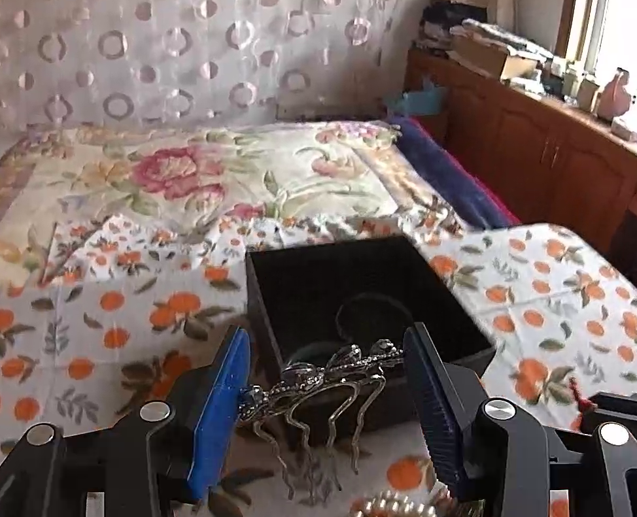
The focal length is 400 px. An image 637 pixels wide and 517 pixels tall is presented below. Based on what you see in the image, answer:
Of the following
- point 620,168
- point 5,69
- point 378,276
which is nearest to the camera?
point 378,276

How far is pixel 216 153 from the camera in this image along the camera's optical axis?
45.10 inches

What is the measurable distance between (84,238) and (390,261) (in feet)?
2.36

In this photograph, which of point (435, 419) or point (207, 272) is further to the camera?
point (207, 272)

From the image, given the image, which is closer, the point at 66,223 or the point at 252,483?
the point at 252,483

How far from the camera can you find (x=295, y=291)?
0.997 feet

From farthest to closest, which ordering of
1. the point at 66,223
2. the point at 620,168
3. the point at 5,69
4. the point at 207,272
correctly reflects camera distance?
the point at 5,69 → the point at 620,168 → the point at 66,223 → the point at 207,272

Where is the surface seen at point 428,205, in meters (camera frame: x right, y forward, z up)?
(0.284, 1.007, 0.135)

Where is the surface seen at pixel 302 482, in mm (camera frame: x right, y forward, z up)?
(-10, 205, -128)

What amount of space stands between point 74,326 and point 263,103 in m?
1.95

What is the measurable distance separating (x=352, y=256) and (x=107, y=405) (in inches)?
8.14

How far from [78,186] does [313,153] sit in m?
0.69

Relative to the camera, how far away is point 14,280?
597 millimetres

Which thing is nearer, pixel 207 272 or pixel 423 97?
pixel 207 272

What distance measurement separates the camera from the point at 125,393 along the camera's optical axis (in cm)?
23.6

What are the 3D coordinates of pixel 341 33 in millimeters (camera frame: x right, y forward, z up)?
(118, 1874, 1179)

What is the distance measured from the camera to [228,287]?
12.96 inches

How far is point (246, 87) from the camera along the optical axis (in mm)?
1930

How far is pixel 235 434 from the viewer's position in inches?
8.89

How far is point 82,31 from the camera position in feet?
4.74

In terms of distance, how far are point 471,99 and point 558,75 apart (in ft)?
1.50

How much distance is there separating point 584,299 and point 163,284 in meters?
0.41

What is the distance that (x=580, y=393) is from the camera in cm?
25.7
